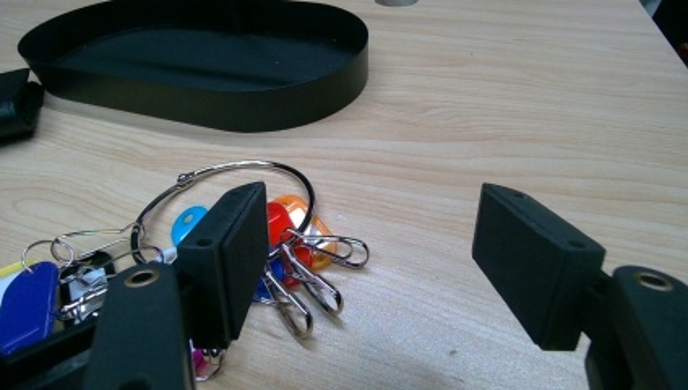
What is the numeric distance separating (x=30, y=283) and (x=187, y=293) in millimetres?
121

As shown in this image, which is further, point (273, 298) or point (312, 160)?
point (312, 160)

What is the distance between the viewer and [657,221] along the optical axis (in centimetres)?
16.6

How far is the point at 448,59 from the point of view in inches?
11.54

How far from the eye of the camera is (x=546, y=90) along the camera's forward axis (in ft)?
0.83

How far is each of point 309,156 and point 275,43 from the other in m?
0.17

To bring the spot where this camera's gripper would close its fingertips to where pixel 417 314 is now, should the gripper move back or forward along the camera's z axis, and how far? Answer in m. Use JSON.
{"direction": "forward", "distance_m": 0.027}

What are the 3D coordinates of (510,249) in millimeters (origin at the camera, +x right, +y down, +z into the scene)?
(40, 13, 83)

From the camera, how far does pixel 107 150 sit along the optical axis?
225 mm

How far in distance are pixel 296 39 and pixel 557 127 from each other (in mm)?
233

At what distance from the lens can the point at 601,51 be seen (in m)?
0.29

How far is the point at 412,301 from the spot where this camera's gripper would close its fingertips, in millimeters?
52

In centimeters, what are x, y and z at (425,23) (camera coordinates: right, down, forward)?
(8.3, -17.1, 35.2)

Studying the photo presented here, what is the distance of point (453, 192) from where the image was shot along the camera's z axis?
0.608 feet

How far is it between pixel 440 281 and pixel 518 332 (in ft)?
0.11

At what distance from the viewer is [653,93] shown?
0.24 m

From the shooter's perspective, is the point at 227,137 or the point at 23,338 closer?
the point at 23,338

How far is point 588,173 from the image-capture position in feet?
0.63

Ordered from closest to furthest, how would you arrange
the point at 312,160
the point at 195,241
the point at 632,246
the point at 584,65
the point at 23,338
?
the point at 195,241, the point at 23,338, the point at 632,246, the point at 312,160, the point at 584,65

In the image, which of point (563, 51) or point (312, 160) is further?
point (563, 51)

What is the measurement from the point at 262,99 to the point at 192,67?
5.27 inches

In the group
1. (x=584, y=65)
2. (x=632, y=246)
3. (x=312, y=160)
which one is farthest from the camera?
(x=584, y=65)

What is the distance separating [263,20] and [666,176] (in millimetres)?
328

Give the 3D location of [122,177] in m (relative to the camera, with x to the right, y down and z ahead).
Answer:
(-0.129, -0.010, 0.205)

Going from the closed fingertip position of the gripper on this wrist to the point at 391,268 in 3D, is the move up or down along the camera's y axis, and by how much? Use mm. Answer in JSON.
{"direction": "down", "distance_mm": 26}

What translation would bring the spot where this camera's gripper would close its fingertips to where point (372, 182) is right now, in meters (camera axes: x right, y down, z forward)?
(0.007, -0.013, 0.081)

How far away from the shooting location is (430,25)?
34.7cm
